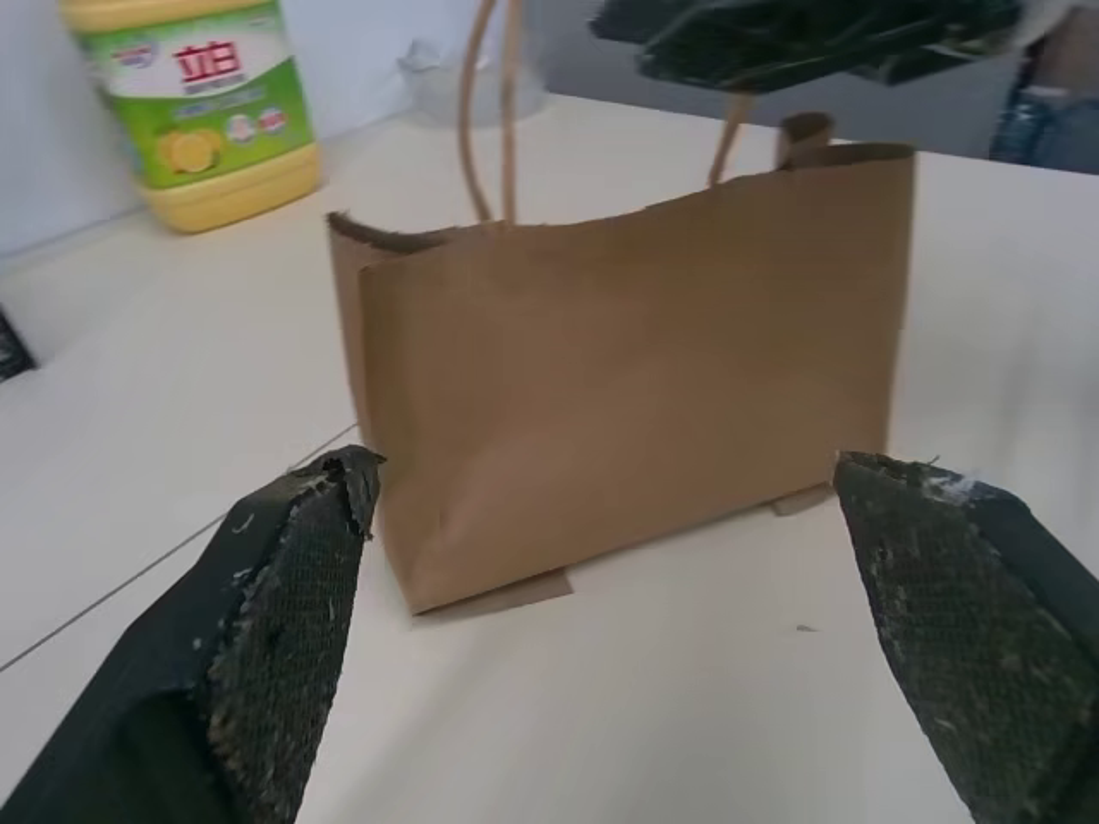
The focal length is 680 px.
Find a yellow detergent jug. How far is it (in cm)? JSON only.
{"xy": [198, 103], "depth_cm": 48.2}
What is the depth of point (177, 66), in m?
0.463
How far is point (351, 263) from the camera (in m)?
0.197
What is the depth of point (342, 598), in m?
0.087
